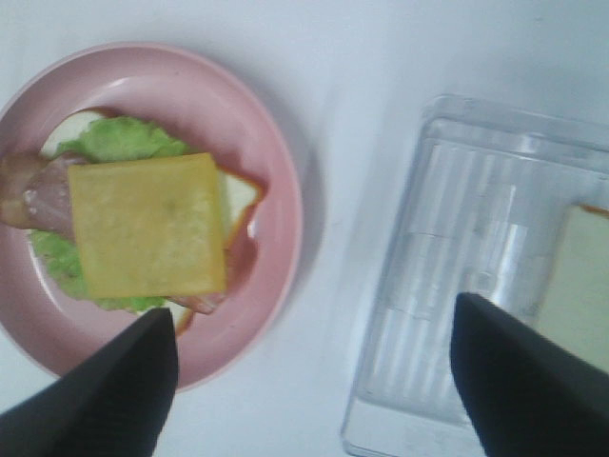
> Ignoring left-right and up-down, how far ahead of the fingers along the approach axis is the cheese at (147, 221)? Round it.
6 inches
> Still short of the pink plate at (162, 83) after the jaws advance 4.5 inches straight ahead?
yes
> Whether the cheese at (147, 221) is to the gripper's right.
no
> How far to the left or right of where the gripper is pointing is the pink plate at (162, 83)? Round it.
3 inches to the left
